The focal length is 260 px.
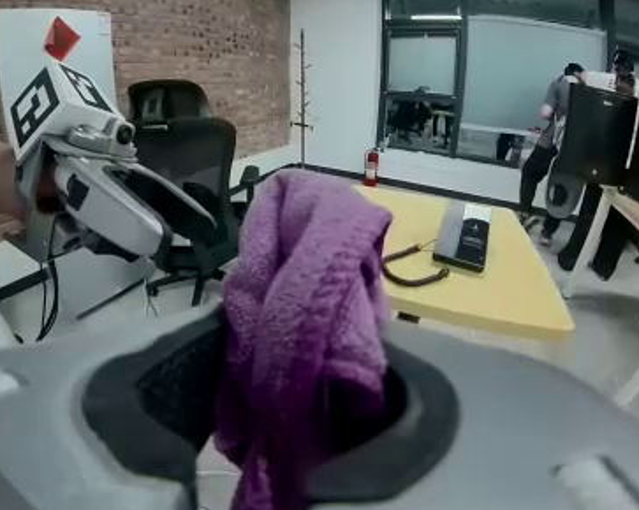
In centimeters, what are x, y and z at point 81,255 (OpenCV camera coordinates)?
(-105.1, 7.0, 95.1)

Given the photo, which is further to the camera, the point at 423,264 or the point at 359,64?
the point at 359,64

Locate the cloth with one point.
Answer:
(298, 349)

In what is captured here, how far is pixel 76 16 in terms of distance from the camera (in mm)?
489

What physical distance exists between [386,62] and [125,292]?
3138 mm

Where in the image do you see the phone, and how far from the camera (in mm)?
(465, 240), 613 mm

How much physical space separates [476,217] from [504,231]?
128 mm

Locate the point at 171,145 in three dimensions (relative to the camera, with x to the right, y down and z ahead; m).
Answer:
(-0.468, -0.332, 0.714)

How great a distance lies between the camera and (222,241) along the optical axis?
1.019 meters

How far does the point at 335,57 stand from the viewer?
2.397 meters

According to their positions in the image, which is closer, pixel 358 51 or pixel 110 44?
pixel 110 44

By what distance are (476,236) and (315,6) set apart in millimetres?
3055

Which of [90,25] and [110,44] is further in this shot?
[110,44]

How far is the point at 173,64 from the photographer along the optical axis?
4.619 ft

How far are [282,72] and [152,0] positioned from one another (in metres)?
1.706

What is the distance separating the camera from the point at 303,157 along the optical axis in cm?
262.0

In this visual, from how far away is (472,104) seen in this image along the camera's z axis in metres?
2.366

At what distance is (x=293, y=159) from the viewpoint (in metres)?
3.238

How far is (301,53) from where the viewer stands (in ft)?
6.716
